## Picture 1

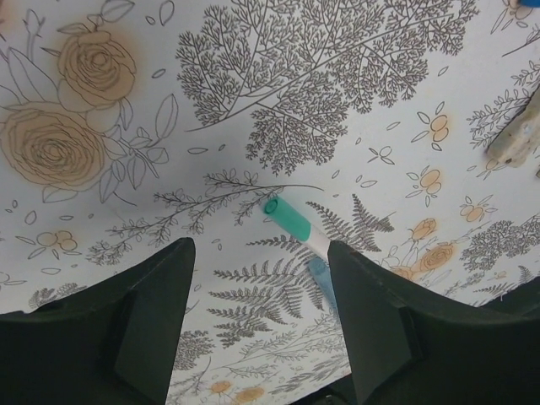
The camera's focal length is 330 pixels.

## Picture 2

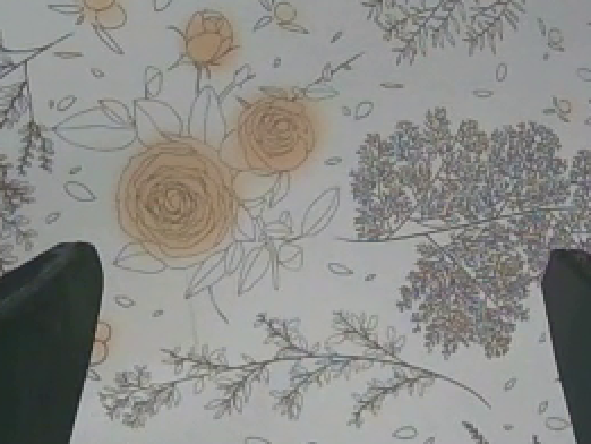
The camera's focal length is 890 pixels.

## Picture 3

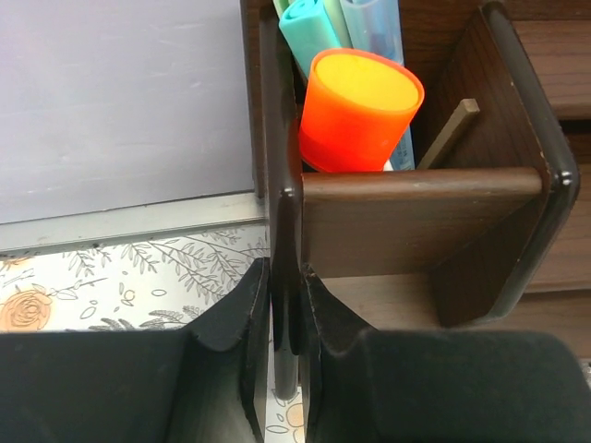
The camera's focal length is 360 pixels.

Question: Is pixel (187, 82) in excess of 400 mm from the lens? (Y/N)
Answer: N.

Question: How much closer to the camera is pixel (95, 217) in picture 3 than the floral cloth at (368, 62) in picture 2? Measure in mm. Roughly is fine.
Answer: 83 mm.

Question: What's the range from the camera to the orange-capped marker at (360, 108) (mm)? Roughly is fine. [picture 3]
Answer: 99 mm.

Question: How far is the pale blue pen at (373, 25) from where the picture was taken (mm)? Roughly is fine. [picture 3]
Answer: 114 mm.

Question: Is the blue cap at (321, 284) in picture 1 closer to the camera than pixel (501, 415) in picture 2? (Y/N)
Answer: Y.

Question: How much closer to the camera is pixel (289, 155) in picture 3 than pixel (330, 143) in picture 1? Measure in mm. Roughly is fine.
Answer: 66 mm.

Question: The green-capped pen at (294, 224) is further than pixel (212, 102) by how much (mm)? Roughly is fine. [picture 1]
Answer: 43 mm.

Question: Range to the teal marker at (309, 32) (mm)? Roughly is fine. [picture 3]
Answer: 115 mm.

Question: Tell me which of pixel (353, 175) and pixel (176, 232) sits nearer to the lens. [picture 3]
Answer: Pixel (353, 175).

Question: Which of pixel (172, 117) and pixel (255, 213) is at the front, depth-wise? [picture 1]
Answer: Pixel (172, 117).

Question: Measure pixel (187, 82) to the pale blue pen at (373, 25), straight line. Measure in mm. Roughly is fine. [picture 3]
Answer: 89 mm.

